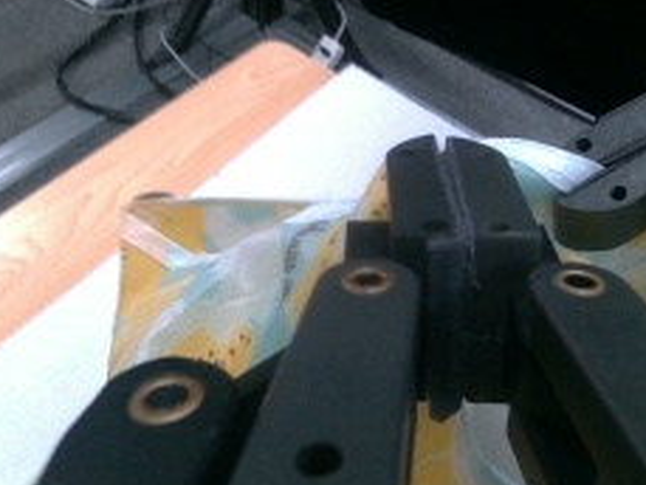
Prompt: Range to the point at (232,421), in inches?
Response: Maybe 2.5 in.

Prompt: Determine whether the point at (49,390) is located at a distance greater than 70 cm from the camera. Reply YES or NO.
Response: NO.

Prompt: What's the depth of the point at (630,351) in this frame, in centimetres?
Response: That's 6.2 cm.

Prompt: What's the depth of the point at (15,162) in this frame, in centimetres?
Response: About 132.9 cm from the camera.

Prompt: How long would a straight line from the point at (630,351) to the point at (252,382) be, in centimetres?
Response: Approximately 4.2 cm.

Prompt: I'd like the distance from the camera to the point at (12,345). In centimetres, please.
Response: It's about 41.3 cm away.

